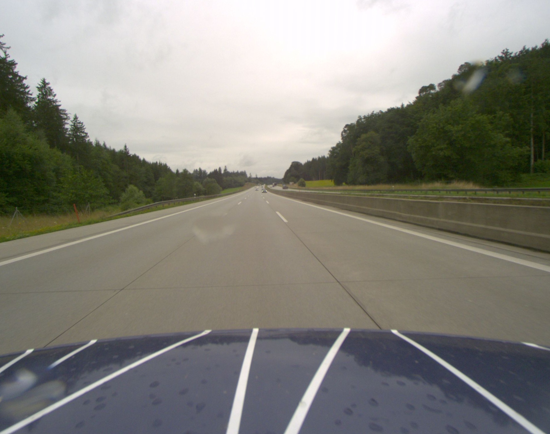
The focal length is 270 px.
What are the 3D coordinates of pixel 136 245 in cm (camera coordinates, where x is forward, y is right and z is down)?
(857, -453, 92)

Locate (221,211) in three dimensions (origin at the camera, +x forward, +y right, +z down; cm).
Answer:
(2156, -445, -50)

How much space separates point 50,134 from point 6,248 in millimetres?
68683

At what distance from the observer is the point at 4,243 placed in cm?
910

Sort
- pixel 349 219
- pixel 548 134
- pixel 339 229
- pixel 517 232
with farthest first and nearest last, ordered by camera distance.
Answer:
pixel 548 134 > pixel 349 219 > pixel 339 229 > pixel 517 232

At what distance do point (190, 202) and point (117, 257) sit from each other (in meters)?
32.2

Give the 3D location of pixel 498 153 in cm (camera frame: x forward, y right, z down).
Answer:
(4403, 3452, -1006)

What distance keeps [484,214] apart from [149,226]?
13330 mm

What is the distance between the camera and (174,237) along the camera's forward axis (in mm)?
9874

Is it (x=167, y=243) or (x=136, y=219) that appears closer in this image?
(x=167, y=243)

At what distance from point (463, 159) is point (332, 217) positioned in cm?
4483

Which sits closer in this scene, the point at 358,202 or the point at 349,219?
the point at 349,219

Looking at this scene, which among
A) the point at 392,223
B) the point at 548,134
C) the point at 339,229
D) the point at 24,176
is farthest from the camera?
the point at 548,134

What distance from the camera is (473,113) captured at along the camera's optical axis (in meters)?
46.3

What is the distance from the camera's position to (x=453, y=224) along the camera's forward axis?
925 centimetres

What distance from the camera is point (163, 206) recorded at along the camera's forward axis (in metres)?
28.4

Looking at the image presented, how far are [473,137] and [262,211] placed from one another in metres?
47.0

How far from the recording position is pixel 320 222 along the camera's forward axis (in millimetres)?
13029

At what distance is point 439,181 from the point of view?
4997 centimetres

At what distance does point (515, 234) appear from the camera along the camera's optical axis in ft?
23.4

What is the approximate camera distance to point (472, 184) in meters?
39.4

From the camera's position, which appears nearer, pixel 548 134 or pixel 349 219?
pixel 349 219

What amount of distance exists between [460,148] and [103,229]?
53.0 metres
